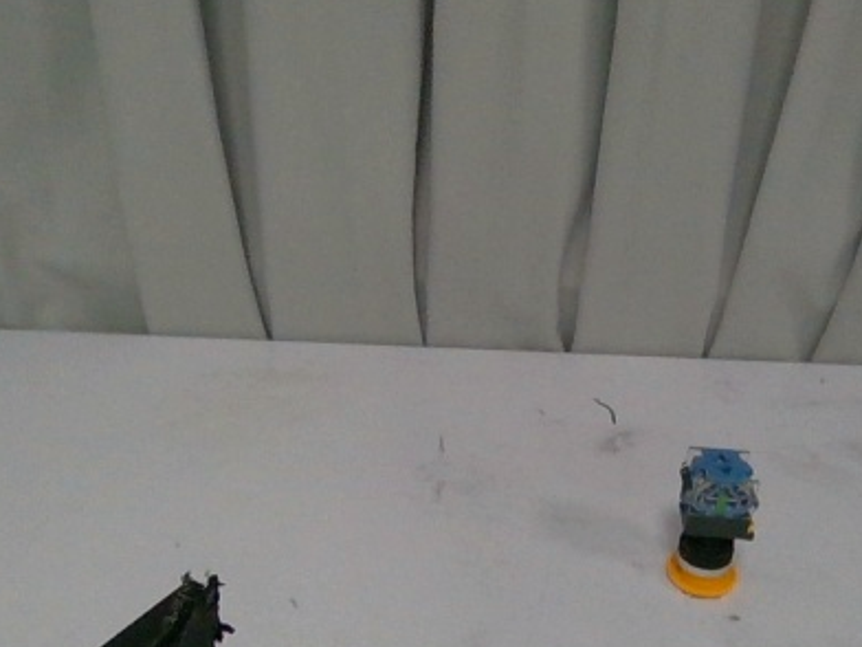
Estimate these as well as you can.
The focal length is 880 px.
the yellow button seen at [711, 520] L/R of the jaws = Right.
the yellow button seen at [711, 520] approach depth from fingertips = 0.28 meters.
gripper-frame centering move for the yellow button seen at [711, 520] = Right 0.11 meters / down 0.21 meters.
